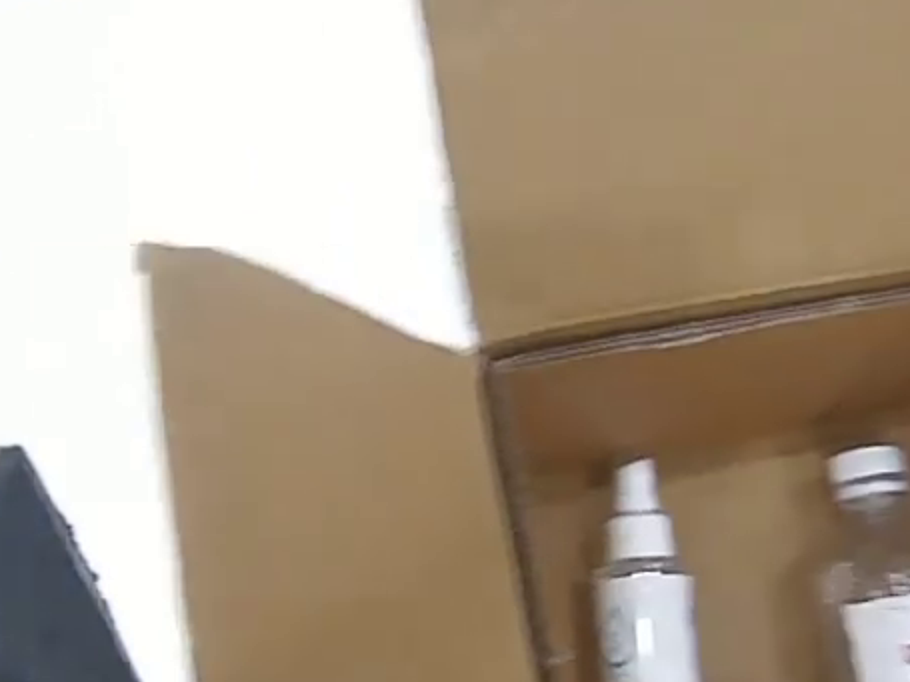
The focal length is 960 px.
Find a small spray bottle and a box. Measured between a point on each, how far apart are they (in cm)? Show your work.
Small spray bottle: at (645, 599), depth ≈ 38.1 cm
Box: at (805, 107), depth ≈ 23.0 cm
Gap across the image ≈ 14.0 cm
Depth gap = 38.1 − 23.0 = 15.1 cm
Total distance = √(gap across the image² + depth gap²) = √(14.0² + 15.1²) = 20.6 cm
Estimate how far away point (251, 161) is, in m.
0.454
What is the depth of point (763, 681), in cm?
40.3
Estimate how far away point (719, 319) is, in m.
0.270
